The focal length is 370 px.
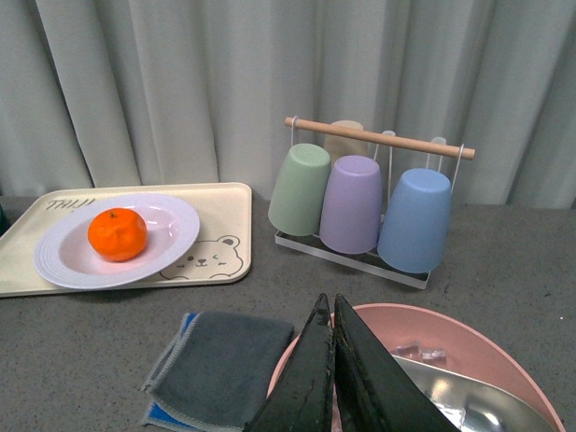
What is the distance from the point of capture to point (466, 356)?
31.0cm

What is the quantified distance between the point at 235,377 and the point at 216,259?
0.692 ft

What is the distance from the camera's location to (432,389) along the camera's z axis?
27.8 cm

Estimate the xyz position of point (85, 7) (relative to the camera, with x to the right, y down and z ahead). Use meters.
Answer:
(-0.286, -0.294, 0.525)

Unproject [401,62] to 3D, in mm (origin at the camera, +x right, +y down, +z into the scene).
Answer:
(185, -251, 603)

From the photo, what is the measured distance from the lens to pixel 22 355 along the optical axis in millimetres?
407

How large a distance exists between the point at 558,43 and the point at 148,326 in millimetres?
687

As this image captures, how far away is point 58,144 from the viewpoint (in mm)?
646

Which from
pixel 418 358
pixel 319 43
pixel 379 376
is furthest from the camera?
pixel 319 43

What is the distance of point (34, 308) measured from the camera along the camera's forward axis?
0.47 meters

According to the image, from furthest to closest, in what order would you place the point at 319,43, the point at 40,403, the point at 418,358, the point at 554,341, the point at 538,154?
the point at 538,154 → the point at 319,43 → the point at 554,341 → the point at 40,403 → the point at 418,358

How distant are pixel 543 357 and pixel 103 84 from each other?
701 millimetres

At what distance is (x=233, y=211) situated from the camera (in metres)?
0.66

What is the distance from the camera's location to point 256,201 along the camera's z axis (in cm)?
69.3

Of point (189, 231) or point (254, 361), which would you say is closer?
point (254, 361)

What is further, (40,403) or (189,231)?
(189,231)

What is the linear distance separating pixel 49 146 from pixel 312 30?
1.596 ft

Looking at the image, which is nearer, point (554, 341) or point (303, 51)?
point (554, 341)

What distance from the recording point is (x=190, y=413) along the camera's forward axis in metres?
0.34

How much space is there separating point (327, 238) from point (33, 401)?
0.36m

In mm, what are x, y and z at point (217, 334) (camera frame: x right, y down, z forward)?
(-77, 131, 409)

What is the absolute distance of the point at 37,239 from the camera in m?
0.58

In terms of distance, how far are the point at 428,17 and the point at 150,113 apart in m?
0.46
